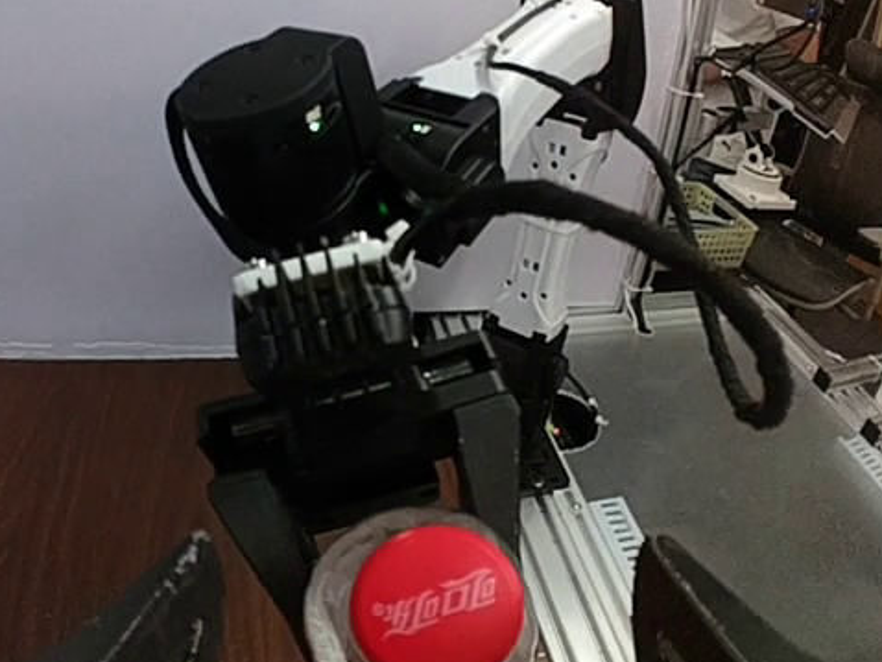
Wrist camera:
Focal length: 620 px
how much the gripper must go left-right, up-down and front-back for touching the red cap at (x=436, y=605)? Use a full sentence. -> To bring the fingertips to the red cap at (x=436, y=605), the gripper must move 1 millimetre to the right, 0 millimetres down and 7 millimetres back.
